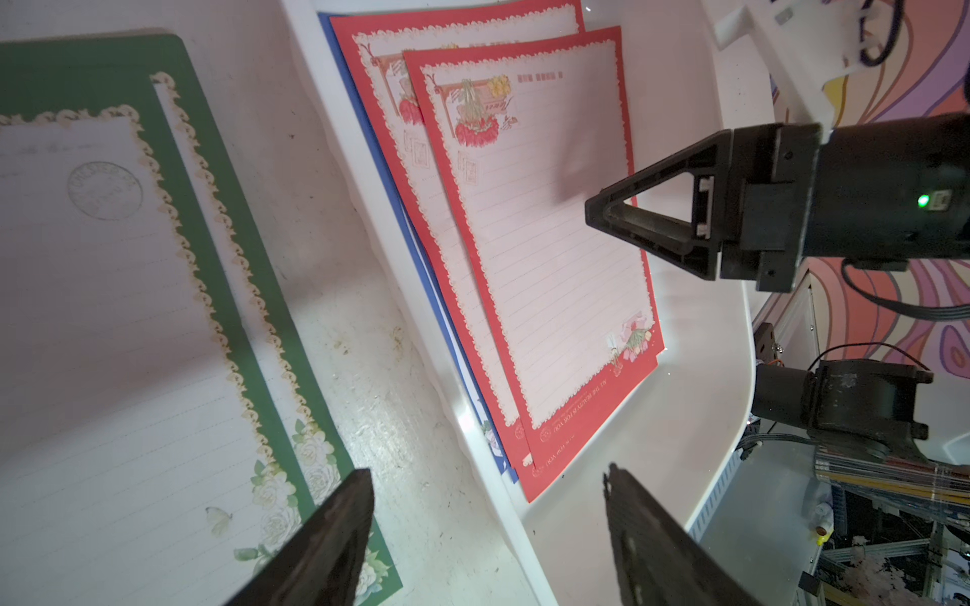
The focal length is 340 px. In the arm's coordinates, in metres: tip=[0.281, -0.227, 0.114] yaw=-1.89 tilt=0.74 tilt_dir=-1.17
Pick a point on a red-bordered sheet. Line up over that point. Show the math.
Red-bordered sheet: at (527, 120)
Spot straight below the gripper: (379, 398)
Error right in the image ≈ 0.095 m
Error up in the image ≈ 0.159 m
Image right, in the arm's axes = (cos(yaw), sin(yaw)) = (cos(-1.89), sin(-1.89)) = (-0.314, -0.949)
Image up, in the arm's axes = (-sin(yaw), cos(yaw)) = (0.949, -0.314)
Move = error right × image right + error up × image up = 0.095 × (-0.314, -0.949) + 0.159 × (0.949, -0.314) = (0.121, -0.140) m
Goal = tip + move = (0.281, -0.227) + (0.121, -0.140) = (0.402, -0.367) m
Distance to move = √(0.121² + (-0.140)²) = 0.185 m
Lined up before moving (within 0.02 m)? 0.185 ≥ 0.02, so no
